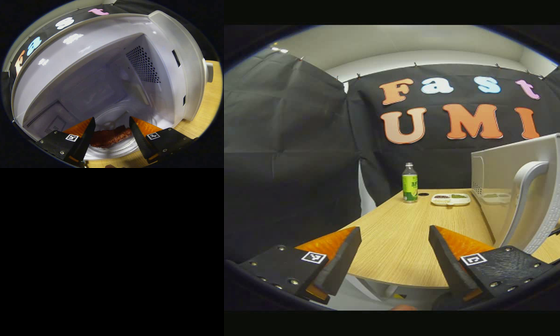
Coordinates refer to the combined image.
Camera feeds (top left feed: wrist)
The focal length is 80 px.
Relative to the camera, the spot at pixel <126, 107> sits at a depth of 9.1 in.
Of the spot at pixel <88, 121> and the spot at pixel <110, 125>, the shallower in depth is the spot at pixel <88, 121>.
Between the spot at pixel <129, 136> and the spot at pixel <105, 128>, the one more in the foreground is the spot at pixel <129, 136>.
